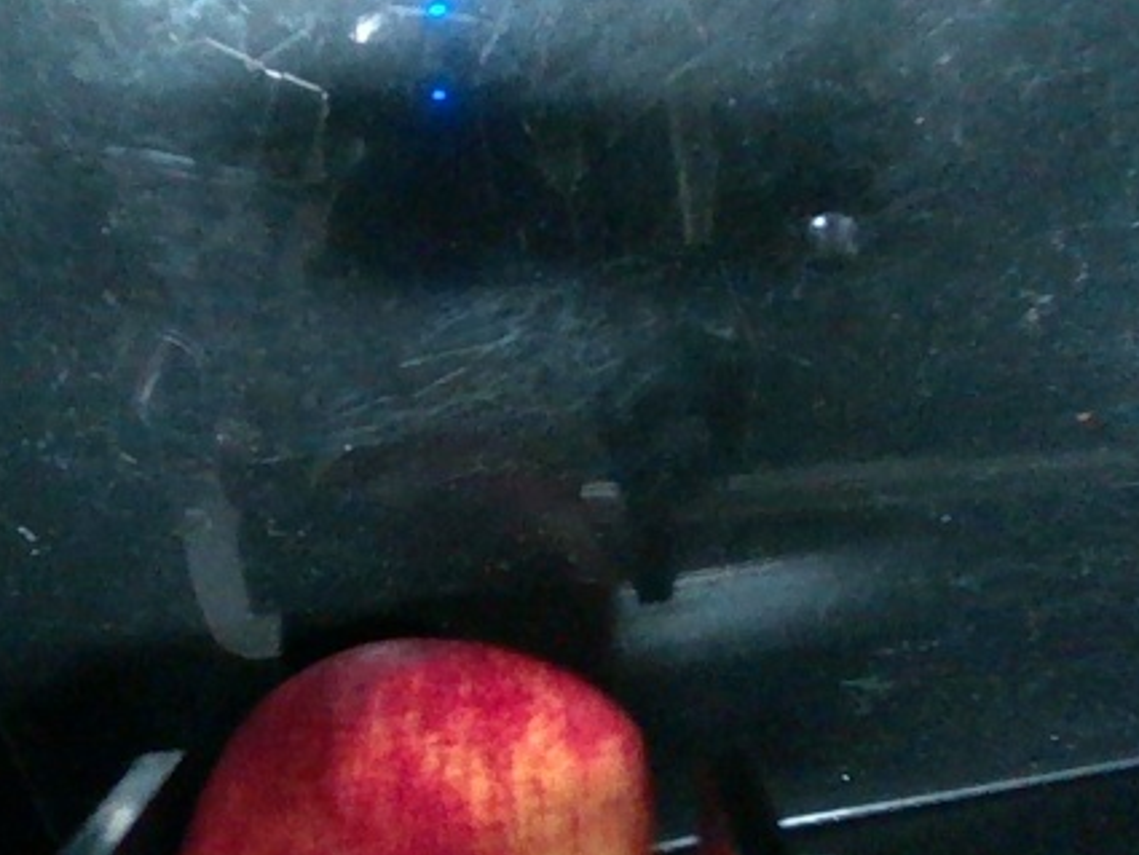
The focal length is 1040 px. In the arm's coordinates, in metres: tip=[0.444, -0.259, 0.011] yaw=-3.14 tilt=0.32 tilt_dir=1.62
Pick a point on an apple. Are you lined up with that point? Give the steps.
Apple: at (411, 840)
Spot straight below the gripper: (451, 709)
Error right in the image ≈ -0.003 m
Error up in the image ≈ 0.019 m, ignoring height (the point only appears below the landing spot because of the viewpoint)
Image right, in the arm's axes = (cos(yaw), sin(yaw)) = (cos(-3.14), sin(-3.14)) = (-1.000, -0.002)
Image up, in the arm's axes = (-sin(yaw), cos(yaw)) = (0.002, -1.000)
Move = error right × image right + error up × image up = -0.003 × (-1.000, -0.002) + 0.019 × (0.002, -1.000) = (0.003, -0.019) m
Goal = tip + move = (0.444, -0.259) + (0.003, -0.019) = (0.447, -0.278) m
Distance to move = √(0.003² + (-0.019)²) = 0.019 m
Lined up (within 0.02 m)? 0.019 < 0.02, so yes
